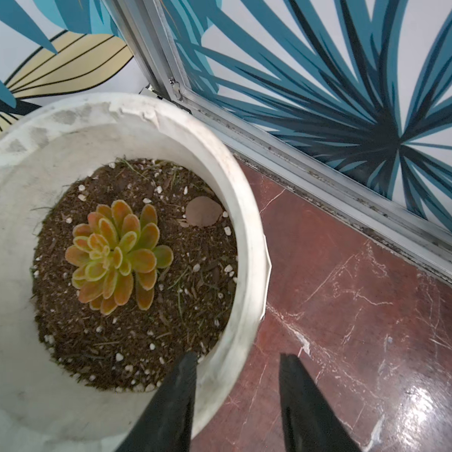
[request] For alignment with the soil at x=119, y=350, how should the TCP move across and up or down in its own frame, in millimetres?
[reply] 71 mm to the left; 45 mm down
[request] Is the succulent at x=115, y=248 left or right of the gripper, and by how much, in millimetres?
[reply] 68 mm to the left
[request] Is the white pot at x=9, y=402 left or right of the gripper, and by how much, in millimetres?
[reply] 109 mm to the left
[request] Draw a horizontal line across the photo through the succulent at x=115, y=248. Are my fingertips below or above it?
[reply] Below
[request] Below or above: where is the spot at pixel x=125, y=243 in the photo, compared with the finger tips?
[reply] Above
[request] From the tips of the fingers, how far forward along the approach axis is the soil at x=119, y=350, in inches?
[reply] About 1.6 in
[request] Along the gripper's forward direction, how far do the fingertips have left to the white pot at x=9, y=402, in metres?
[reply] About 0.009 m
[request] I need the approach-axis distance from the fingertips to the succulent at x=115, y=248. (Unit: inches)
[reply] About 2.2 in
